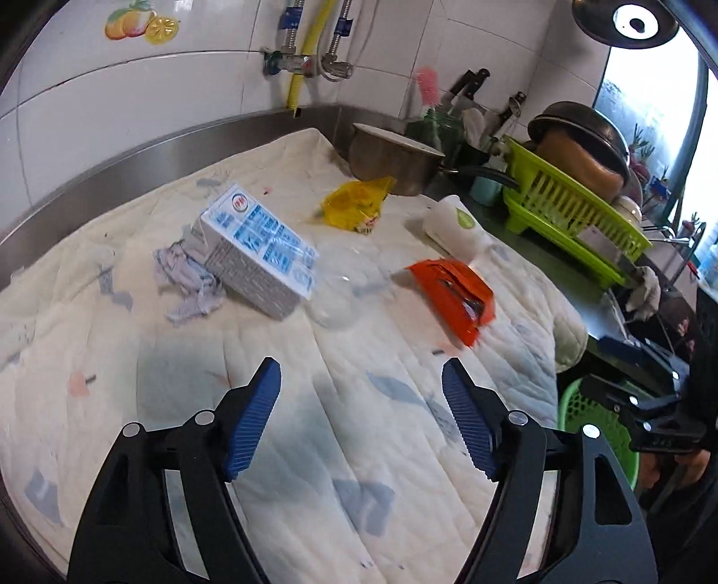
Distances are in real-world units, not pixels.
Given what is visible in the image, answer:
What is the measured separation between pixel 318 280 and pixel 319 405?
5.14 inches

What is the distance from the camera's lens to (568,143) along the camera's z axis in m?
0.372

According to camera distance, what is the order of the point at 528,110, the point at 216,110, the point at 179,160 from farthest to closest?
the point at 528,110, the point at 216,110, the point at 179,160

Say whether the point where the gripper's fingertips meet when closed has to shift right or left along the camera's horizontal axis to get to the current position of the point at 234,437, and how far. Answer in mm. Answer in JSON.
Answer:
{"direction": "left", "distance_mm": 36}

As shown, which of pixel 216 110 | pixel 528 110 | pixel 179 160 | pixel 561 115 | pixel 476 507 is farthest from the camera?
pixel 528 110

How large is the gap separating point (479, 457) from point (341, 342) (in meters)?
0.170

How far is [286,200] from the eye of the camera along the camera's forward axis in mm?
381

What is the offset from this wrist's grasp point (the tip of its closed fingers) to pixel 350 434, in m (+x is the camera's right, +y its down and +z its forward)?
(-0.007, 0.067, 0.046)

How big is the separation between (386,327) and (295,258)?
10.3 centimetres

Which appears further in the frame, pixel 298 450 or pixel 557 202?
pixel 557 202

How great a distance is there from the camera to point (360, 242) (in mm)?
342

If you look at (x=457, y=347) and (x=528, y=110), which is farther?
(x=528, y=110)

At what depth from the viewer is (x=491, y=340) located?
0.268m

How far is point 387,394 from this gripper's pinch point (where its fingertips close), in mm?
90

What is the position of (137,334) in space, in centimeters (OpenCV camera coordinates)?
(-19.3, 3.8, 17.8)

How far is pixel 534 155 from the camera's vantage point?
400mm

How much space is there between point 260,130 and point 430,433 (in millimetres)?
457

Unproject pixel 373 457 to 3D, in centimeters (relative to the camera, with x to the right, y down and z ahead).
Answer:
(0.8, 11.6, 16.8)

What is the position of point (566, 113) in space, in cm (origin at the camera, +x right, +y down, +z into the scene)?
(41.5, -35.8, 35.2)

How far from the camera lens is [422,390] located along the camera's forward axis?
0.213 metres

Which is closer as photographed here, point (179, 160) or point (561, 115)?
point (179, 160)

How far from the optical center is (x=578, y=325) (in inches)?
13.63

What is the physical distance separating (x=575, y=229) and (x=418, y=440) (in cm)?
54.8

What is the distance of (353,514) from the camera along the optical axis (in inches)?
5.30

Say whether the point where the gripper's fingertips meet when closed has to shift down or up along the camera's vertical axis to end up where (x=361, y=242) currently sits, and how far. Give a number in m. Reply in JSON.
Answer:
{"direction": "up", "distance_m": 0.094}

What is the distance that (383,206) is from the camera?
1.404 feet

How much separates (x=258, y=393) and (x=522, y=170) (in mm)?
571
